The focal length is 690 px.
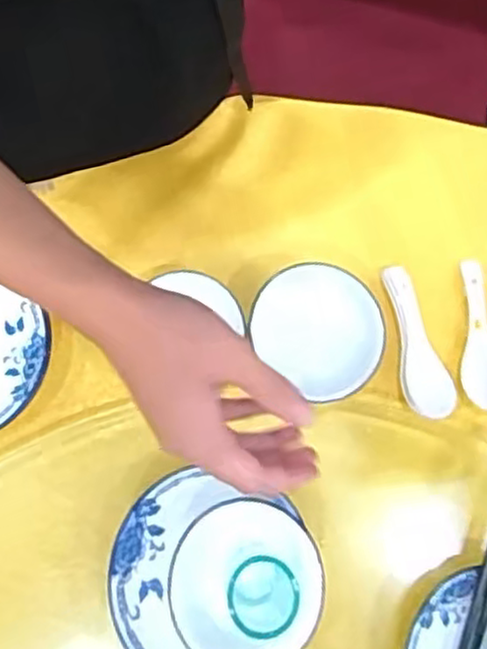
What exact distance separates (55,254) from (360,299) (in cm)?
32.7

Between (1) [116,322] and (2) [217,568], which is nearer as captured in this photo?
(1) [116,322]

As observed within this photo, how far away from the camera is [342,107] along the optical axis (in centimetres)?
70.4

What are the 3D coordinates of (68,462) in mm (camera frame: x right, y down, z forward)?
(-157, 114, 669)

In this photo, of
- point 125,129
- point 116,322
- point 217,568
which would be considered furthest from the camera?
point 217,568

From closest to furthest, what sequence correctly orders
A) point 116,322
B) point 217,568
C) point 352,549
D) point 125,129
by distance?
point 116,322
point 125,129
point 217,568
point 352,549

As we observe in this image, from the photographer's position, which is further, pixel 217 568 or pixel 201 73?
pixel 217 568

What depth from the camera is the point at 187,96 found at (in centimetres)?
54.1

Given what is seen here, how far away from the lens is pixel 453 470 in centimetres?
68.8

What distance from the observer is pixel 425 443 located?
0.69 m

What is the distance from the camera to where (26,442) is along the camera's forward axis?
0.67 meters

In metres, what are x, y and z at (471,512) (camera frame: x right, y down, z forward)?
(0.202, 0.156, 0.681)

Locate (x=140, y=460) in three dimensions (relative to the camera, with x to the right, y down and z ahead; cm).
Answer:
(-9.5, 11.4, 68.1)

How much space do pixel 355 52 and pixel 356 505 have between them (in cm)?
72.3

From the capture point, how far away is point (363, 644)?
2.219 feet

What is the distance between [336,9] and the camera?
1.05m

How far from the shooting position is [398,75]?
3.517 ft

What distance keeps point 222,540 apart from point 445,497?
0.699ft

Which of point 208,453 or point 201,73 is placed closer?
point 208,453

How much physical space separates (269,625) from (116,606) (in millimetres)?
123

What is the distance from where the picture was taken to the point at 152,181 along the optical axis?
27.49 inches

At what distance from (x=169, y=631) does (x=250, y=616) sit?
0.241 feet

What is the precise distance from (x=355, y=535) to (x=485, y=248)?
0.30 meters
